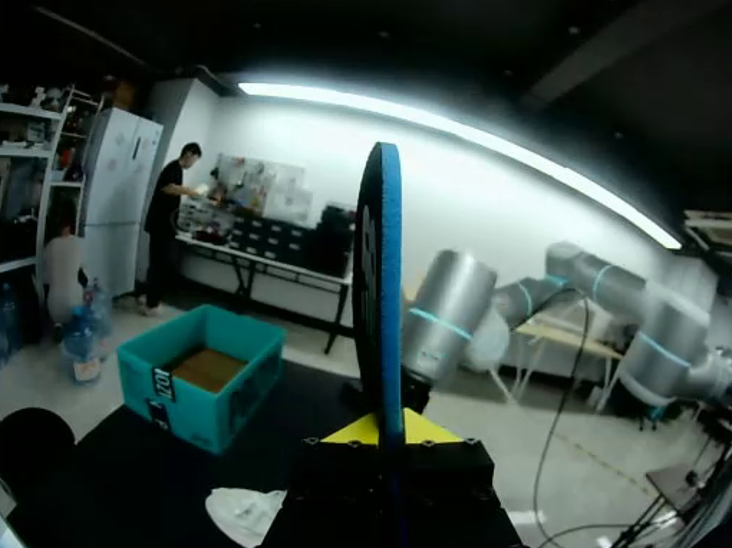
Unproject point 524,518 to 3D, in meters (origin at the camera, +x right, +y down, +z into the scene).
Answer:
(0.881, 1.402, 1.134)

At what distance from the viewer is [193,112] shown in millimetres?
2748

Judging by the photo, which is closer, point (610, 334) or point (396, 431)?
point (396, 431)

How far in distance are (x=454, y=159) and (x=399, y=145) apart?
0.611 meters

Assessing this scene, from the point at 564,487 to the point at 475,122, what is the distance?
3247mm

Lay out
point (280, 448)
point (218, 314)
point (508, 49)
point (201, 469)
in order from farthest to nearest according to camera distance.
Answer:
point (508, 49), point (218, 314), point (280, 448), point (201, 469)

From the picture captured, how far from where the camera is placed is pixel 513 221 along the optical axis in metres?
3.073

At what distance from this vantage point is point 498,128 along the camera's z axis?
2641 mm

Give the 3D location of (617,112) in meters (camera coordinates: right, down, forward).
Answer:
(2.505, -1.757, 1.968)

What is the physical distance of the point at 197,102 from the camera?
274.4 cm

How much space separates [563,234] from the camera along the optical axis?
3.045 metres

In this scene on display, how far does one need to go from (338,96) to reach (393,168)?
304.5 cm

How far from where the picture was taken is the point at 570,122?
2496 mm

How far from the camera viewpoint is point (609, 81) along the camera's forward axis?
1.612m

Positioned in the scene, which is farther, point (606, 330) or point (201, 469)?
point (606, 330)

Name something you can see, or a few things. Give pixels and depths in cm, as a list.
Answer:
- insole (386, 333): 9.2 cm

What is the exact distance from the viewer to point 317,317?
10.968 ft

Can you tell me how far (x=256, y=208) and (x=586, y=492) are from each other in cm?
395.9
